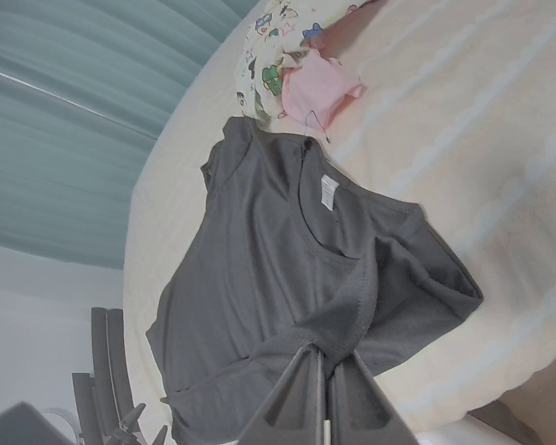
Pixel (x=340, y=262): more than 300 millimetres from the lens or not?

No.

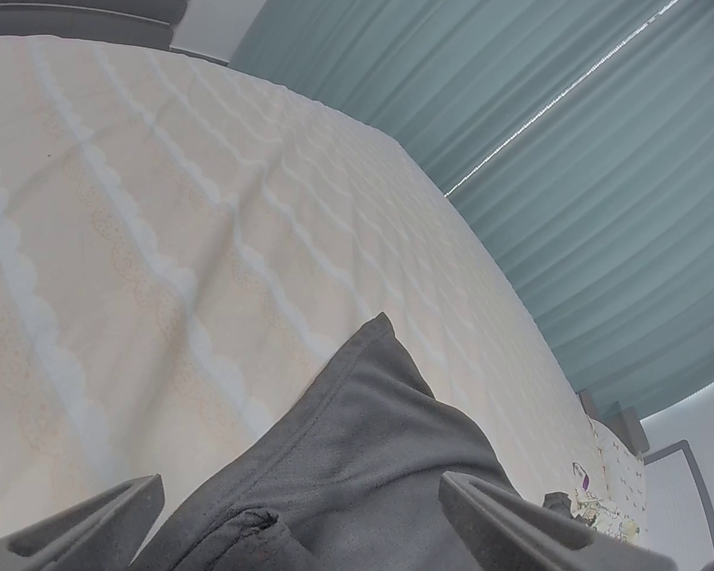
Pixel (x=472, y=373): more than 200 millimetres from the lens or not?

Yes.

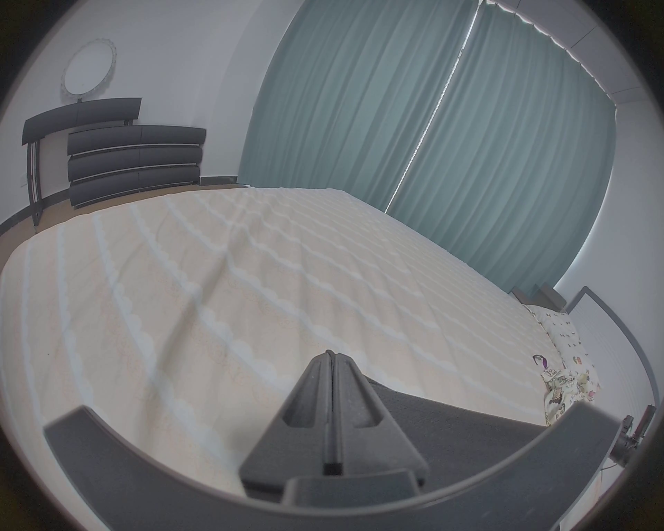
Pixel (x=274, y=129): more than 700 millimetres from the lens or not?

Yes.

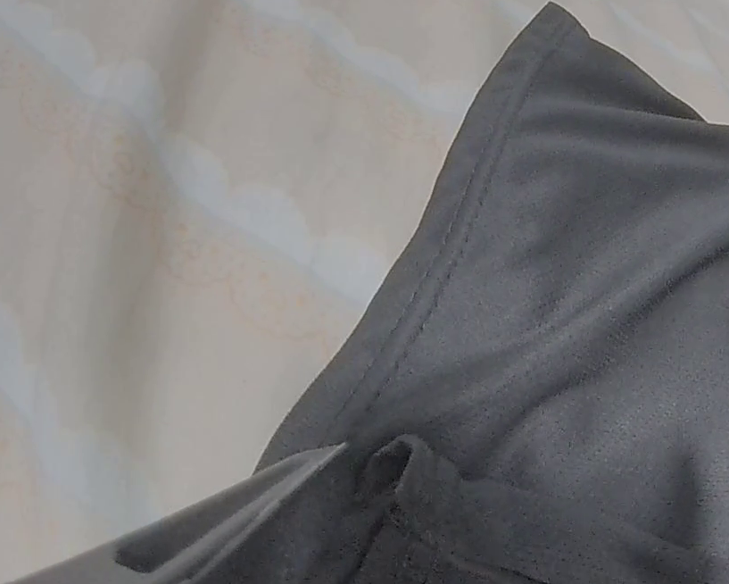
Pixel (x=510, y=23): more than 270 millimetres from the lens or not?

No.

